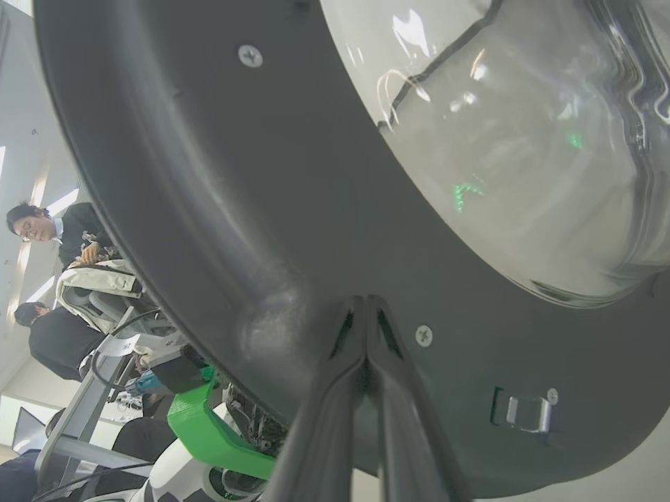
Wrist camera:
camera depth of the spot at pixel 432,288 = 0.118 metres
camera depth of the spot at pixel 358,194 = 0.115 metres
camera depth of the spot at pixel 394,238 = 0.116 metres
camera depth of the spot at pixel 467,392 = 0.121 metres
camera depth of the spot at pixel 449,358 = 0.119 metres
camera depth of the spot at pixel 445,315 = 0.119 metres
